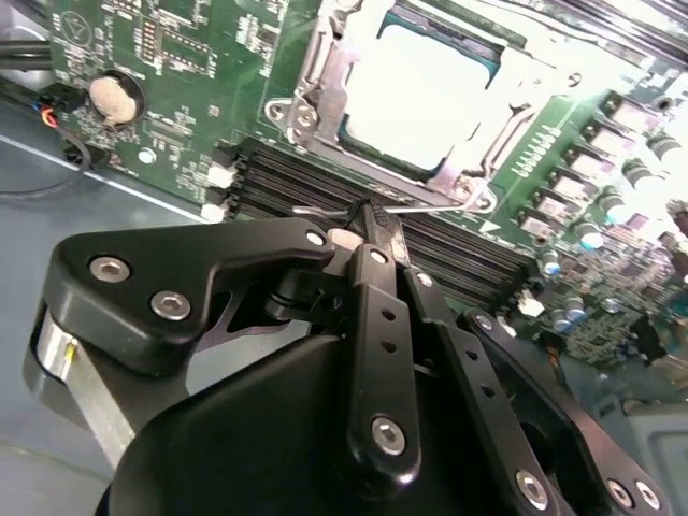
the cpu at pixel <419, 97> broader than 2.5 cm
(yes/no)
Yes.

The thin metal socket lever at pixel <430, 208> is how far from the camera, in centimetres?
Maybe 18.4 cm.

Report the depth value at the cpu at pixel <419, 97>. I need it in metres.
Somewhere near 0.152 m.

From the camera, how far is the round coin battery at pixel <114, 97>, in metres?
About 0.176 m from the camera.

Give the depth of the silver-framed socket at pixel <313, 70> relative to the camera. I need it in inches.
Maybe 6.1 in.

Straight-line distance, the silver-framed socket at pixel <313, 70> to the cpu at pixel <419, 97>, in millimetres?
It's about 40 mm.

